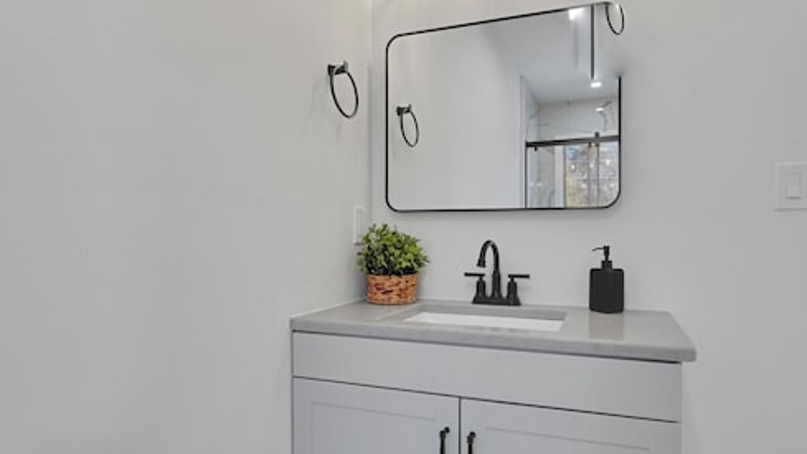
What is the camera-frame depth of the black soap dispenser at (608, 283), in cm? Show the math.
Opposite edges: (606, 244), (606, 314)
Physical span parallel to the image plane ≈ 21.8 cm
Span in pixels = 314 - 244 = 70 px
Focal length ≈ 490 px
Distance = focal length × physical span / span in pixels = 490 × 21.8 / 70 = 152.6 cm
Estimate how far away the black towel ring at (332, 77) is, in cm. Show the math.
Opposite edges: (338, 63), (349, 119)
Physical span parallel to the image plane ≈ 19.3 cm
Span in pixels = √((349 - 338)² + (119 - 63)²) = 57 px
Distance = focal length × physical span / span in pixels = 490 × 19.3 / 57 = 165.9 cm
